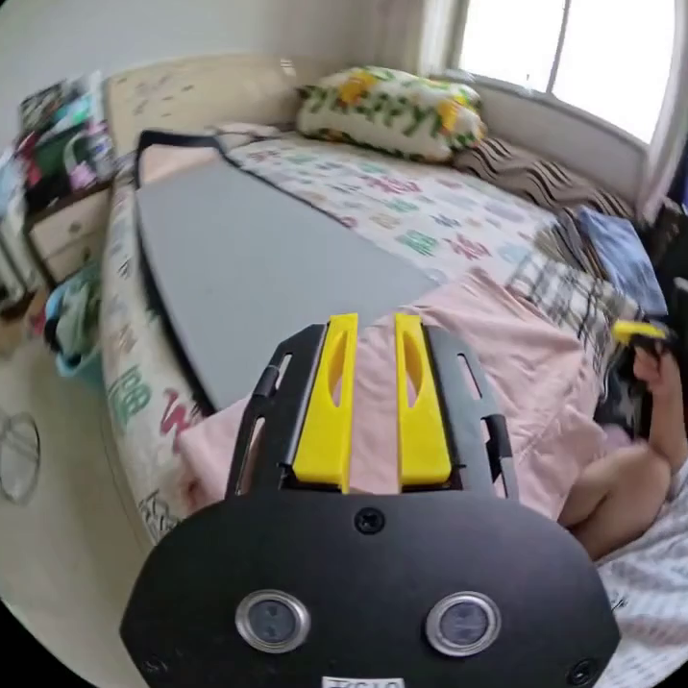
> Tell me how far into the scene point (347,252) sits, measured from the camera. Use centimetres. Roughly is fine. Answer in a sentence.
In camera coordinates, point (347,252) has a depth of 71cm.
> Is it point (527,456) or point (485,97) that's closer to the camera? Answer in a sentence.
Of the two, point (527,456) and point (485,97), the one nearest the camera is point (527,456).
> How far into the scene is point (592,308), counting from the camera (centimetres)? Roughly is fine. Answer in a sentence.
Relative to the camera, point (592,308) sits at a depth of 60cm.
> Which lies at the greater depth: point (611,375) or point (321,134)? Answer in a sentence.
Ranking point (611,375) and point (321,134) by depth, the farther comes out as point (321,134).
> Tell me how far into the scene point (228,184) sits, measured from the camera. Use centimetres. Roughly is fine. Answer in a sentence.
The depth at point (228,184) is 104cm.
> I want to know how far point (611,375) is from point (347,252). Use centimetres. Roughly is fine. Answer in a sentence.
Point (347,252) lies at a distance from point (611,375) of about 90cm.
